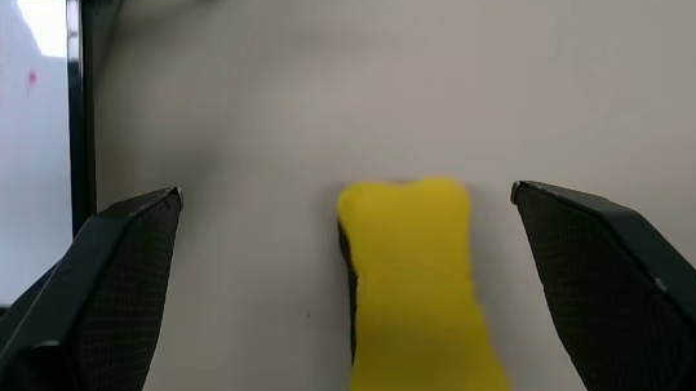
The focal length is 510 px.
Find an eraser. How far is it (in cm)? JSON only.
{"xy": [424, 310], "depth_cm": 14.3}
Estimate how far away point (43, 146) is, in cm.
14.9
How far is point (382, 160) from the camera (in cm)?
17.5
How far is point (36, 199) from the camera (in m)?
0.151
